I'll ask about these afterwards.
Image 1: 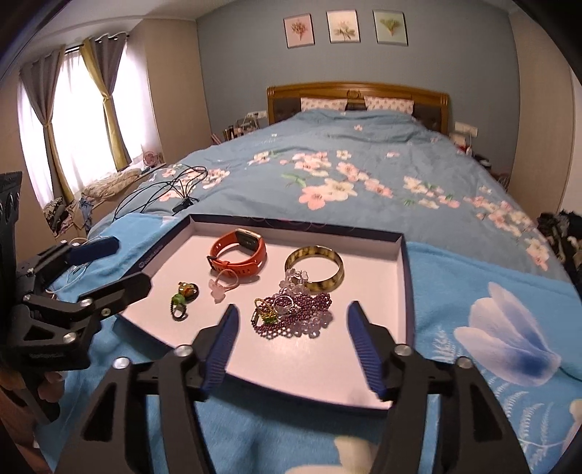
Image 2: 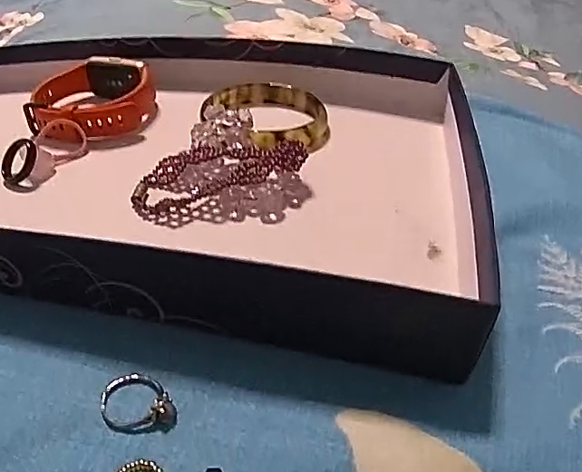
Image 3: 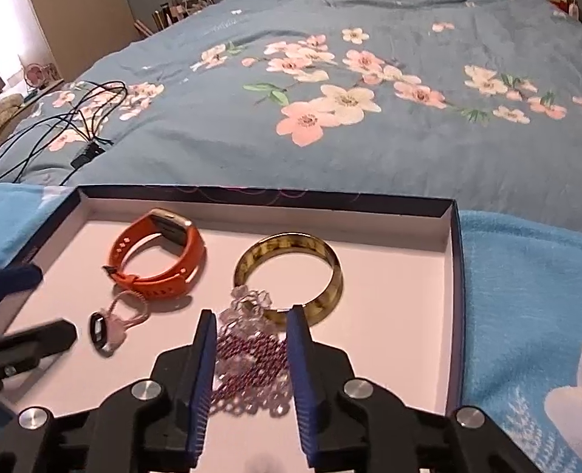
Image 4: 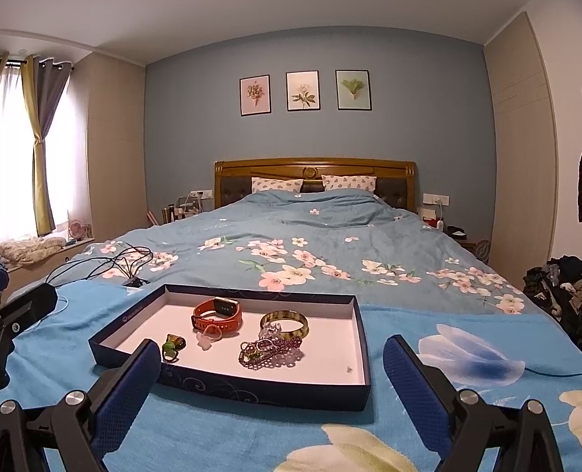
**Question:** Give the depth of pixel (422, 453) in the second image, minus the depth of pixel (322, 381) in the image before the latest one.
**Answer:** 5.4 centimeters

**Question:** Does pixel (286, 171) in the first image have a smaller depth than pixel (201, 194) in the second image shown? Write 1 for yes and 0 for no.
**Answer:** 0

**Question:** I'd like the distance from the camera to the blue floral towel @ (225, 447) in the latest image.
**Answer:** 15.9 centimeters

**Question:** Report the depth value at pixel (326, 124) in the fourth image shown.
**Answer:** 228.7 centimeters

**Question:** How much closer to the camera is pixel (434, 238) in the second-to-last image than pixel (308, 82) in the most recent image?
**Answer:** 201.3 centimeters

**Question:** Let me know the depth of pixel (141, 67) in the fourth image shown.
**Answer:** 240.2 centimeters

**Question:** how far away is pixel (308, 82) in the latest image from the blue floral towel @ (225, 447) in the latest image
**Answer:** 260.3 centimeters

